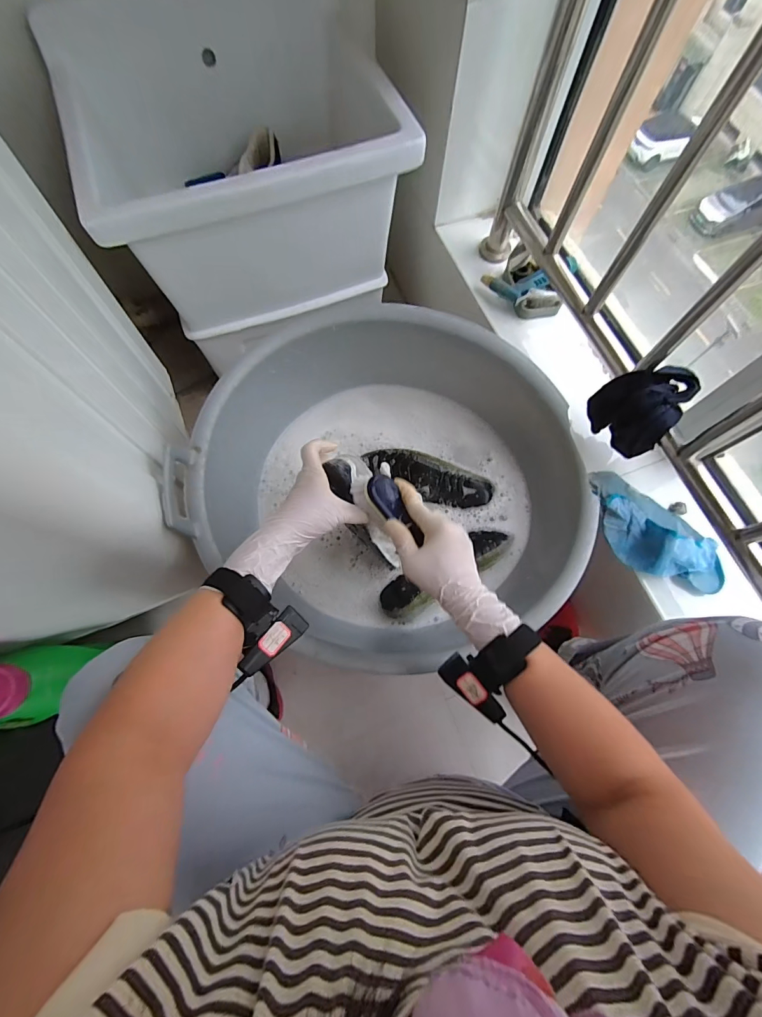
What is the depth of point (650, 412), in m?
0.540
